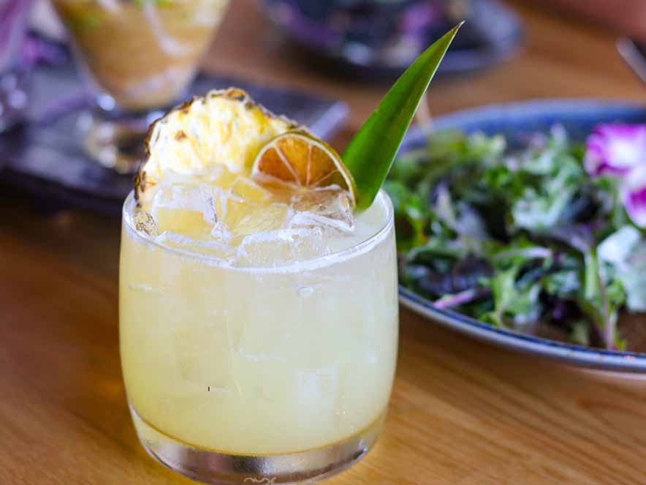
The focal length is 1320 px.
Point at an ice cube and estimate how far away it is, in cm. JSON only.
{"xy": [281, 246], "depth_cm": 41.3}
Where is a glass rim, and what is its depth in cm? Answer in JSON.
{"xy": [277, 268], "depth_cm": 40.8}
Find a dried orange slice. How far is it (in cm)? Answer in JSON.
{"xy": [302, 164], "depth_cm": 44.6}
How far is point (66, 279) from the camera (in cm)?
57.2
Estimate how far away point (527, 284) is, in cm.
55.0
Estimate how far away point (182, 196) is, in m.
0.427
